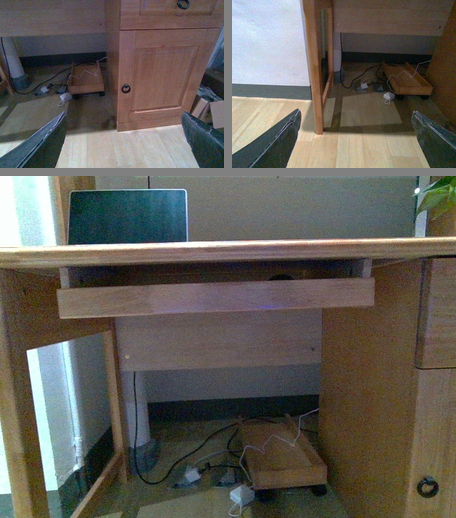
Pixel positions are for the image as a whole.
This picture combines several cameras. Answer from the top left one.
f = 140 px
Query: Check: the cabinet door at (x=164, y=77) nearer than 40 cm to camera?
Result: No
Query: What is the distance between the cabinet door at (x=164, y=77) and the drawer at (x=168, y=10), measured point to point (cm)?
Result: 26.7
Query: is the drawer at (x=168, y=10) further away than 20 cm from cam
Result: Yes
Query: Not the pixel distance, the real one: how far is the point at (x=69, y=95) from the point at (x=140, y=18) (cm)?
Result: 82.1
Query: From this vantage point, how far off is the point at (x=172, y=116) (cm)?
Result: 72.5
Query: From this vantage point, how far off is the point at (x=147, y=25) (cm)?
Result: 48.3
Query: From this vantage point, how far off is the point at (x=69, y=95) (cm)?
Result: 109.7
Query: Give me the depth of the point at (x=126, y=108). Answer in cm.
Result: 66.0
